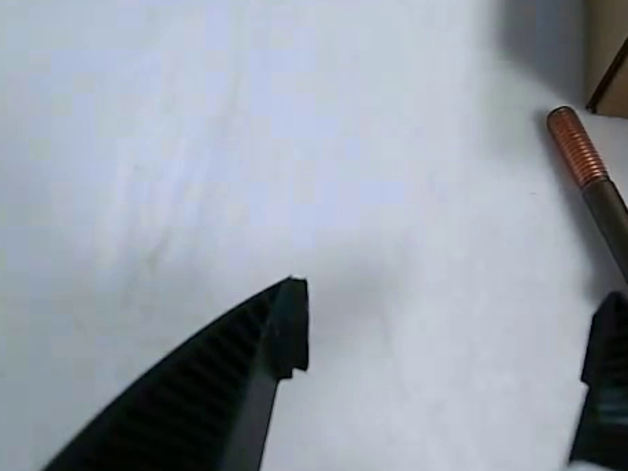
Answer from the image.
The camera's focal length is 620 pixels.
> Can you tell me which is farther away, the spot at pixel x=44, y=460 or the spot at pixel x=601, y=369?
spot at pixel x=44, y=460
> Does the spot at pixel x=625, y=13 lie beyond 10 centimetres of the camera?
yes
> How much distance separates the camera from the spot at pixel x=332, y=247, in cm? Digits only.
19.2
